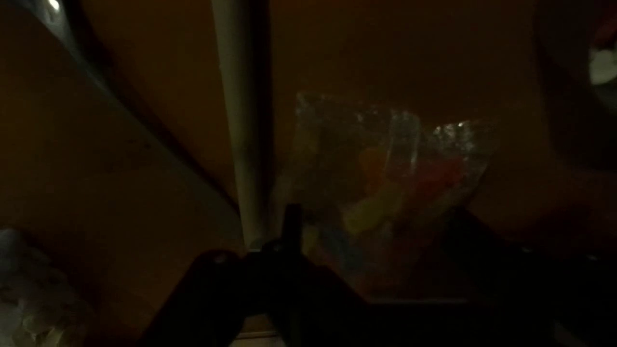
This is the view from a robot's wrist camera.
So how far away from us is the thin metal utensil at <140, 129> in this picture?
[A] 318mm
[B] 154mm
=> B
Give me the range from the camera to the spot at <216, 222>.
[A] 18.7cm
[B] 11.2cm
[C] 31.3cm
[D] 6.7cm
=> A
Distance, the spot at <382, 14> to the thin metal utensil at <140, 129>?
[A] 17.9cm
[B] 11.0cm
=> B
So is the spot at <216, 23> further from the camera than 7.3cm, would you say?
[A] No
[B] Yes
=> B
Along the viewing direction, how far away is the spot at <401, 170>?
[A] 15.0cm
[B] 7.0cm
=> A
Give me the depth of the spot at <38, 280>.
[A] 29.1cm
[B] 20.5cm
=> B
